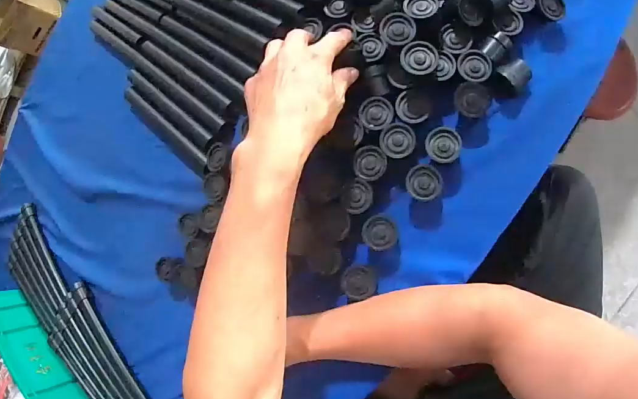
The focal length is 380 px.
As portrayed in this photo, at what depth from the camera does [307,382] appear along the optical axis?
37.6 centimetres

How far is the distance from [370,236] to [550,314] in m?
0.188

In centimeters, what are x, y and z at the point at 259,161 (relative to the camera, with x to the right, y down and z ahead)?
(-4.5, -3.0, 28.4)

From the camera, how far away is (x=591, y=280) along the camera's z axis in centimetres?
39.0

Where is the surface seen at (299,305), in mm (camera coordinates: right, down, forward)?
(-21, 114, 395)

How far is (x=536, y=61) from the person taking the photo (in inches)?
13.02

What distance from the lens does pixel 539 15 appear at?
1.055ft

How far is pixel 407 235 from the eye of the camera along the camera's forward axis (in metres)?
0.381

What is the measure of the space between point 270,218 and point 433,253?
0.617 feet

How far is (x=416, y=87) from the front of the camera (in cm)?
36.2

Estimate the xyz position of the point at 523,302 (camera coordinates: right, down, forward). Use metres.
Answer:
(0.173, 0.082, 0.273)

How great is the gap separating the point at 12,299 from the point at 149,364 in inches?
16.69

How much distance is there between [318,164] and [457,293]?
0.189m

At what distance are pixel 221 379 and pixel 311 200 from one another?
0.680ft

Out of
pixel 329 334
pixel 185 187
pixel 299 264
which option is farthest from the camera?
pixel 185 187

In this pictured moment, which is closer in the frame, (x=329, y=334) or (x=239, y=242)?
(x=239, y=242)

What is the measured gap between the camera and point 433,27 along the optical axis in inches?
13.77

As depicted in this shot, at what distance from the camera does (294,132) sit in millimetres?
288

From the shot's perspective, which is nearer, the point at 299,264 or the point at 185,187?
the point at 299,264

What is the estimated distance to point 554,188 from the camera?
0.411 metres

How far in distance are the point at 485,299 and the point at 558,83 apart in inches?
9.59

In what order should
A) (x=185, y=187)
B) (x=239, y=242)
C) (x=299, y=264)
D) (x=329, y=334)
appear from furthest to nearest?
(x=185, y=187) > (x=299, y=264) > (x=329, y=334) > (x=239, y=242)
